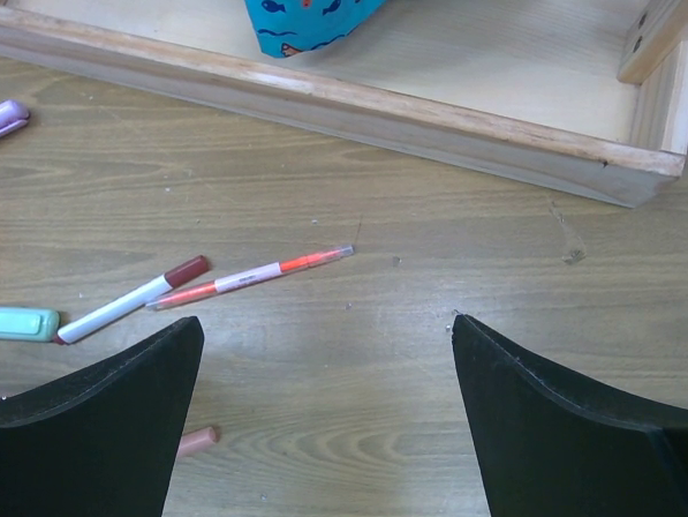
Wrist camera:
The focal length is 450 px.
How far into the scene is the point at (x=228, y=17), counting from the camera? I'd estimate 38.4 centimetres.
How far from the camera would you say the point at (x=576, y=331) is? 30.7 centimetres from the camera.
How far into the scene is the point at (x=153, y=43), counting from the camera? 32.7 centimetres.
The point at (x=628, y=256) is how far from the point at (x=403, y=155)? I get 17.6 centimetres.
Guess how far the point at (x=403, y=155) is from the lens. I'd estimate 34.8 centimetres.
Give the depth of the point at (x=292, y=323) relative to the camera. It's about 32.3 centimetres away.
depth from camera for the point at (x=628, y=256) It's about 31.7 centimetres away.
